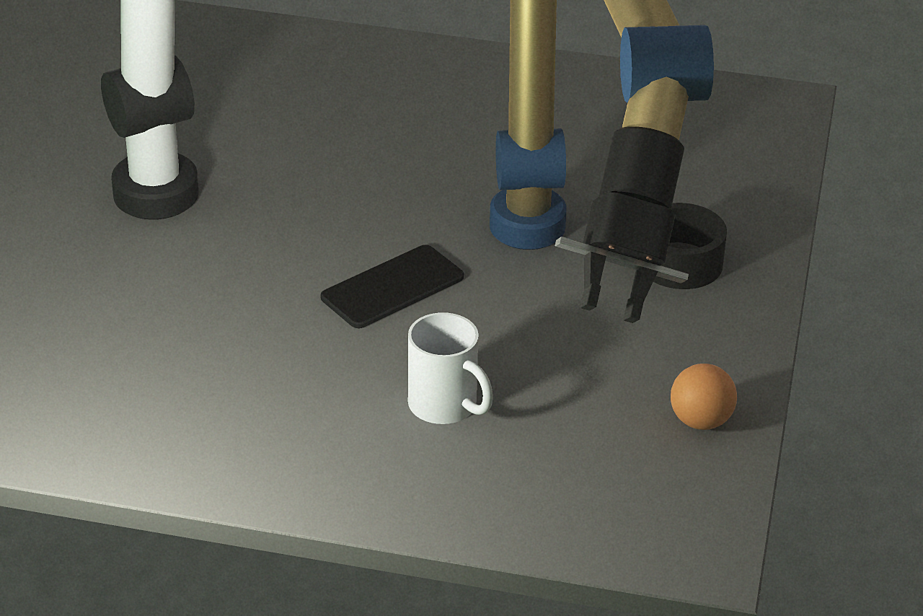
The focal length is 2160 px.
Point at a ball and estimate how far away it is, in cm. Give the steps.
Location: (704, 396)
Edges: (670, 396), (736, 396)
Size in the image = 736 - 670 = 66 px
Real size ~ 6.5 cm
Depth = focal length * real size / size in the image = 2160 * 6.5 / 66 = 212.7 cm
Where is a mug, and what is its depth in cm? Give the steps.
Location: (445, 369)
Edges: (450, 313), (450, 423)
Size in the image = 423 - 313 = 110 px
Real size ~ 11.1 cm
Depth = focal length * real size / size in the image = 2160 * 11.1 / 110 = 218.0 cm
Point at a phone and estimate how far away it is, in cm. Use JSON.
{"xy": [391, 286], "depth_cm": 234.8}
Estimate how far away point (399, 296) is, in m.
2.33
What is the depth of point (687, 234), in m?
2.42
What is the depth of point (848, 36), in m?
4.57
